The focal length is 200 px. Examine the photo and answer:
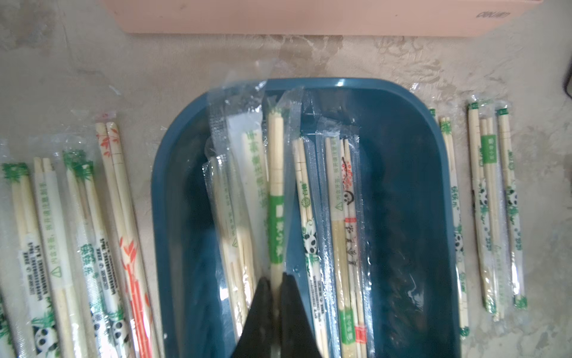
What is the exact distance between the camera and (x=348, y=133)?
0.163m

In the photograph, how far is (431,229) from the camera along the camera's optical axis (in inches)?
5.06

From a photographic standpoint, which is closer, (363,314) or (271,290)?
(271,290)

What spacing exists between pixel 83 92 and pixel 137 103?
34 mm

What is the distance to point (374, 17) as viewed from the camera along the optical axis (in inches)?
5.81

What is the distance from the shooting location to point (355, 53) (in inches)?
6.63

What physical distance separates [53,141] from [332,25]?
0.694ft

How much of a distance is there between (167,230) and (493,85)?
302 mm

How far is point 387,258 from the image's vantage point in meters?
0.163

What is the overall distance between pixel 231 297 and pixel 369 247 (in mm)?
115

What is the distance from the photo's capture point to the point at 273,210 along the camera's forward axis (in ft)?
0.276

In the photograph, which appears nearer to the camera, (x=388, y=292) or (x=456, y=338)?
(x=456, y=338)

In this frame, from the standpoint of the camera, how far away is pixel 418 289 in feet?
0.456

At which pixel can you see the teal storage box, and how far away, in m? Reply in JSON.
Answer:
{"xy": [411, 217], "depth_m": 0.141}

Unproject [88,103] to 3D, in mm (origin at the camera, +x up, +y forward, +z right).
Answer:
(46, 138, -131)

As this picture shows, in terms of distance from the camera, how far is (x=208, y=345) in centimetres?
13.1

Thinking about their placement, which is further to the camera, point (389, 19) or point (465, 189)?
point (465, 189)

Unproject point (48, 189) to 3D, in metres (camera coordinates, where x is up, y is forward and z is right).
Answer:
(-0.010, 0.130, -0.150)
